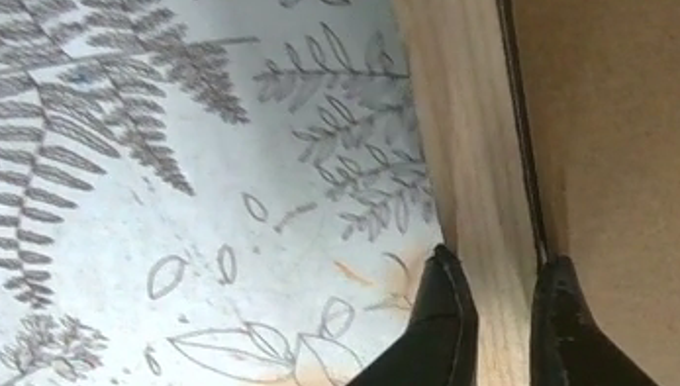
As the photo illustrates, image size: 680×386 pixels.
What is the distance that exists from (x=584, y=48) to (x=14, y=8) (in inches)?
3.68

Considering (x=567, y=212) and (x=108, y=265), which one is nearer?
(x=567, y=212)

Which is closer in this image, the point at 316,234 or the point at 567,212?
the point at 567,212

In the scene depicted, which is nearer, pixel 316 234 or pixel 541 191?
pixel 541 191

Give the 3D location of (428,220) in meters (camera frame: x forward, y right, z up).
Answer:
(0.161, 0.017, -0.005)

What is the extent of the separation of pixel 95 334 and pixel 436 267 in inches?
3.41

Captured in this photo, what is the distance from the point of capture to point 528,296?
0.116 meters

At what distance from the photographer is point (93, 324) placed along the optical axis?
187 millimetres

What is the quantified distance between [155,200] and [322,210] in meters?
0.031

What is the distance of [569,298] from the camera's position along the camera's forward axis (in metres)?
0.115

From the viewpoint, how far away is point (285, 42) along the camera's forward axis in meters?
0.146

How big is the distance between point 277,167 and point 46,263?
5.3cm

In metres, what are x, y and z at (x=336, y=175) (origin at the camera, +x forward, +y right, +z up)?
(0.159, 0.000, 0.003)

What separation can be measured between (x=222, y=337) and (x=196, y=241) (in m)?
0.024

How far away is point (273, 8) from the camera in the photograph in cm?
14.3

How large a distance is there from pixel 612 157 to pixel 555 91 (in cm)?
1.6

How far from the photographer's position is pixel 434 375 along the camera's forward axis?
9.1 cm

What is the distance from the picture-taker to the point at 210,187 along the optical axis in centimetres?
16.4

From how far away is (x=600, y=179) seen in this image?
135mm

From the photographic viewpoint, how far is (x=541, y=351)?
9.5cm

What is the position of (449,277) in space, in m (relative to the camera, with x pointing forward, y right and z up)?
(0.128, 0.017, -0.013)
